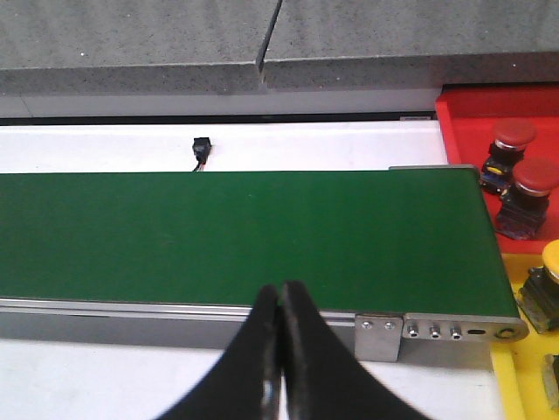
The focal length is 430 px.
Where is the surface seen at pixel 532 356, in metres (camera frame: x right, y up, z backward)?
(0.191, -0.119, -0.331)

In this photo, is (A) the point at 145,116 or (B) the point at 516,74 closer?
(B) the point at 516,74

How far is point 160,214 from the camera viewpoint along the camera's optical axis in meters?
0.391

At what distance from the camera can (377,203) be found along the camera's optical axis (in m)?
0.371

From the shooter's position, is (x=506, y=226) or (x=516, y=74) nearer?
(x=506, y=226)

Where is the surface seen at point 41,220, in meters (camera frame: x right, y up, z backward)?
(-0.225, -0.019, -0.402)

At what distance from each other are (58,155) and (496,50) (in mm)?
561

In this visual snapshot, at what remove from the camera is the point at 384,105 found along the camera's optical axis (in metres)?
0.554

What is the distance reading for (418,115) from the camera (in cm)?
55.9

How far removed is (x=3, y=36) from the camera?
659 mm

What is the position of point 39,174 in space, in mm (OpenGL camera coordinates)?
(-253, 27, -449)

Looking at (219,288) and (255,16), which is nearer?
(219,288)

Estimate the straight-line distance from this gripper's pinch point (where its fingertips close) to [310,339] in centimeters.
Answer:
3.4

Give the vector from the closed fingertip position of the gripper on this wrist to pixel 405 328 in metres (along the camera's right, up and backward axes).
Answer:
(0.085, -0.057, -0.181)

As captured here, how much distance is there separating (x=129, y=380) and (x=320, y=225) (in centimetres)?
20.5

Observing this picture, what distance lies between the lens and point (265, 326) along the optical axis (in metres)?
0.089

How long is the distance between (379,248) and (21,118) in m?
0.594

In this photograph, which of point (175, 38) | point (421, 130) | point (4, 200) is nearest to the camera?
point (4, 200)

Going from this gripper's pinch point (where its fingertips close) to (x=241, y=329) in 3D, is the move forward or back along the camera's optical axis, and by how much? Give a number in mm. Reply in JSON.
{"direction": "back", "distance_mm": 28}

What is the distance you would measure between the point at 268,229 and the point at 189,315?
0.094m

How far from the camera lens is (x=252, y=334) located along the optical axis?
0.086 m

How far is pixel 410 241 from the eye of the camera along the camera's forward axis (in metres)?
0.339

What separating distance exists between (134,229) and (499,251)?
11.83 inches

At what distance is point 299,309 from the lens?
9.6 centimetres

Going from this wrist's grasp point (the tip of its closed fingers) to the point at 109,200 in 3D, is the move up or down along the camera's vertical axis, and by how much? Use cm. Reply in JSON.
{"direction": "up", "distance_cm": 3.2}

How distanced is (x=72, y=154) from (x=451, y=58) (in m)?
0.495

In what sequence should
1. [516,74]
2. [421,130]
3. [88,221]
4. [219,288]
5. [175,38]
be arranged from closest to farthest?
1. [219,288]
2. [88,221]
3. [516,74]
4. [421,130]
5. [175,38]
